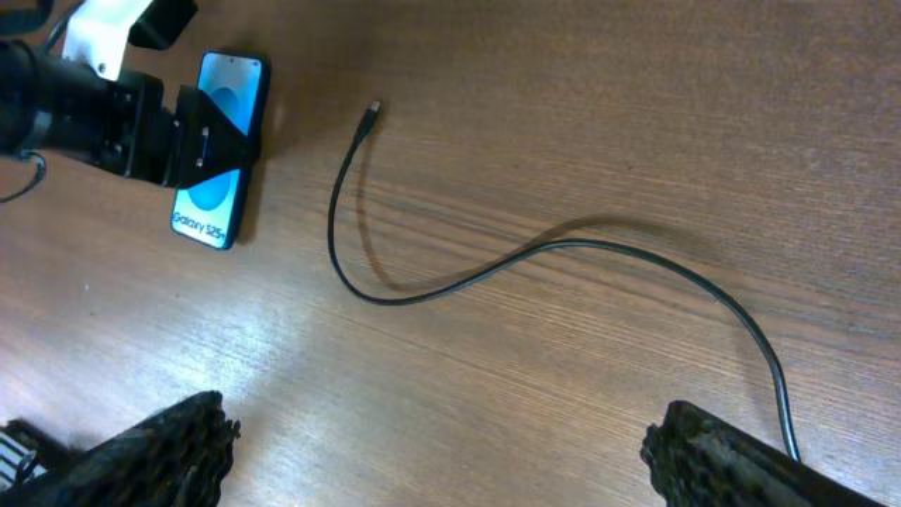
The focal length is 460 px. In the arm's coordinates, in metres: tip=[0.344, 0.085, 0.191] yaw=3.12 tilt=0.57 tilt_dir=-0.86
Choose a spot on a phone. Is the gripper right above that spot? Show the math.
Phone: pixel (207, 210)
Where the gripper would land: (575, 304)
Offset right in the picture ~ -0.296 m
Offset up in the picture ~ 0.063 m
Picture right, in the arm's axes = (cos(yaw), sin(yaw)) = (cos(3.12), sin(3.12)) = (-1.000, 0.022)
Picture up, in the arm's axes = (-sin(yaw), cos(yaw)) = (-0.022, -1.000)
Move = offset right * picture right + offset up * picture up = -0.296 * (-1.000, 0.022) + 0.063 * (-0.022, -1.000) = (0.295, -0.070) m
Target = tip + move = (0.344, 0.085) + (0.295, -0.070) = (0.639, 0.015) m
Length of the move = sqrt(0.295**2 + (-0.070)**2) = 0.303 m
Lined up (within 0.02 m)? 0.303 >= 0.02, so no
